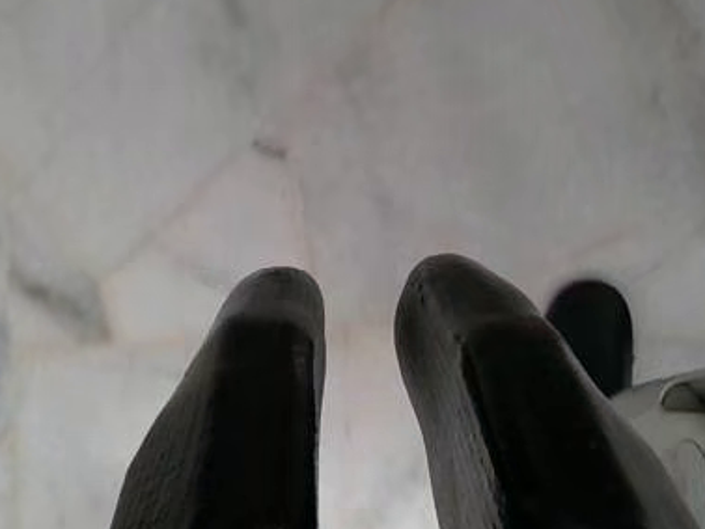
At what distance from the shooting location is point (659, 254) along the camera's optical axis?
657mm

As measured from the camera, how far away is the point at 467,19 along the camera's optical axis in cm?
65.6

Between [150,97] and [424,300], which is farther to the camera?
[150,97]

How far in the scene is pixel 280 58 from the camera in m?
0.672

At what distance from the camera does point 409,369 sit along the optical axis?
0.101 metres

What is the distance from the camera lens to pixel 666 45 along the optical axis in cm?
64.8

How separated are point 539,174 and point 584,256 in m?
0.079

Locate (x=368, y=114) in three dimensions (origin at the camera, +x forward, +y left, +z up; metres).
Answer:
(0.666, -0.013, 0.132)

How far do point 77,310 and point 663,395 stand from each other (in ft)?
1.716

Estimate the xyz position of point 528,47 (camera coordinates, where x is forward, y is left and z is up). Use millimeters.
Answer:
(654, -150, 186)

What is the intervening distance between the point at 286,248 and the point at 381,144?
0.408 ft

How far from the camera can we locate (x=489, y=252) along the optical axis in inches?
26.05

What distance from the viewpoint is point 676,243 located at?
25.81 inches

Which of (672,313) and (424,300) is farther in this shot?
(672,313)

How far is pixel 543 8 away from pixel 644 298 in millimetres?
262

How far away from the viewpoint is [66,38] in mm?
691

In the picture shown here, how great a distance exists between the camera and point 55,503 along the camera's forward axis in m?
0.706

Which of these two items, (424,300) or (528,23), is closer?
(424,300)

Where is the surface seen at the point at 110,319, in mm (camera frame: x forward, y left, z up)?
(693, 223, -51)

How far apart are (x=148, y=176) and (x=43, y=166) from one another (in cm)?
10.3

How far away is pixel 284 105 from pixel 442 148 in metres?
0.145
